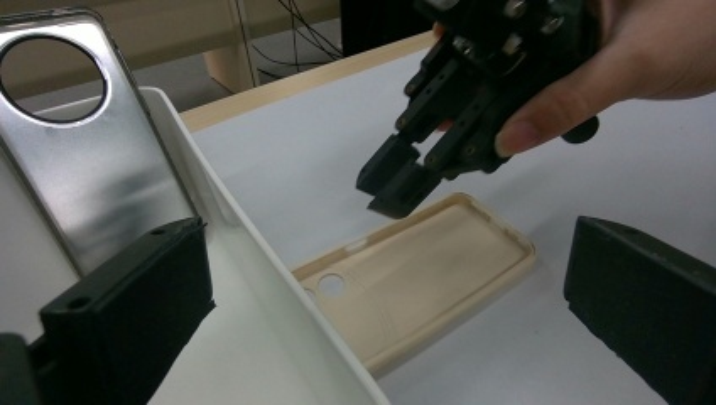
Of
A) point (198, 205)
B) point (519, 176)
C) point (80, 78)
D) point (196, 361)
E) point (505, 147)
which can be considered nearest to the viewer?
point (505, 147)

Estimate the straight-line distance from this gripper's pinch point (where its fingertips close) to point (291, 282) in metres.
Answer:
0.04

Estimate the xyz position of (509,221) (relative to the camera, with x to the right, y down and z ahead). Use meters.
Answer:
(0.117, 0.015, 0.283)

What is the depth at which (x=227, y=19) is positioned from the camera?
1.54m

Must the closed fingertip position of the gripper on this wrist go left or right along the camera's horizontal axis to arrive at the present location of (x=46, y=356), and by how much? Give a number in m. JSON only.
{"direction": "left", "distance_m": 0.057}

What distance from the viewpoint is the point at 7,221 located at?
0.19 metres

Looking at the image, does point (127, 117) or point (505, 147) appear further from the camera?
point (127, 117)

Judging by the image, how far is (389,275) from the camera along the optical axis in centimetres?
24.6

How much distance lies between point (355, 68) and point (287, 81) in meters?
0.11

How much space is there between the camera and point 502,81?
0.17 metres

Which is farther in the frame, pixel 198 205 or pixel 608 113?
pixel 608 113

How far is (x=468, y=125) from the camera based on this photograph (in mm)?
180

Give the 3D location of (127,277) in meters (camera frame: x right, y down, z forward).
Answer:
(-0.041, 0.013, 0.064)

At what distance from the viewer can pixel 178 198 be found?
0.851 ft

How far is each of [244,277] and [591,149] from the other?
0.34 m

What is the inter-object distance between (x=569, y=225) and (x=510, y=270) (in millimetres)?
76

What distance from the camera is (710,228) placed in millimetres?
273

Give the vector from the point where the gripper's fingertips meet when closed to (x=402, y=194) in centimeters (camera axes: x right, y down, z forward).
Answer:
(1.6, -1.2, 9.4)

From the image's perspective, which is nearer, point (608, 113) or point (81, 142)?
point (81, 142)

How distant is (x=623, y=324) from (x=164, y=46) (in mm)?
1742

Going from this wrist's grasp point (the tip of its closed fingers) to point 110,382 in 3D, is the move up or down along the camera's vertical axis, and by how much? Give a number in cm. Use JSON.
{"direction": "down", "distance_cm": 2.2}

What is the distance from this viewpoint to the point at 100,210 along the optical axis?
0.23 m

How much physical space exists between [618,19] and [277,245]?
23.4 centimetres

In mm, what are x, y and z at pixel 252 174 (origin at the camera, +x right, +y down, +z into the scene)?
(-96, -26, 334)

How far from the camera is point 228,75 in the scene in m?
1.89

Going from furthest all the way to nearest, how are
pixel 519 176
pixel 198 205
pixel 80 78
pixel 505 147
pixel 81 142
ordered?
pixel 80 78, pixel 519 176, pixel 198 205, pixel 81 142, pixel 505 147

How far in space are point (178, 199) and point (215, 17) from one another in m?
1.54
